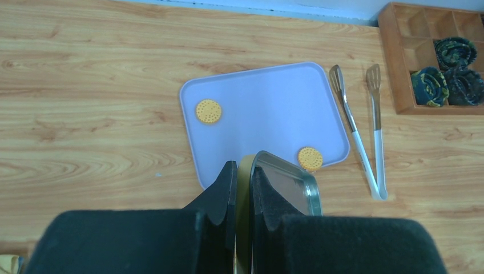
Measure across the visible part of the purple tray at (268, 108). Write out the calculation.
Actual size ≈ 31.0 cm
Edges: (188, 136), (337, 107)
Apparent size = sqrt((337 - 188)^2 + (136 - 107)^2) = 152 px
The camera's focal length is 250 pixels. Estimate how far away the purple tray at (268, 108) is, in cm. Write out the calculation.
Depth = focal length * actual size / apparent size = 250 * 31.0 / 152 = 51.0 cm
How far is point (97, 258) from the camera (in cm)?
3.0
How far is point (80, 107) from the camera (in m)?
0.426
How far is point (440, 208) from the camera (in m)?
0.520
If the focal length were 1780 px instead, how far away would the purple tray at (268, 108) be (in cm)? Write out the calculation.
Depth = focal length * actual size / apparent size = 1780 * 31.0 / 152 = 363.0 cm
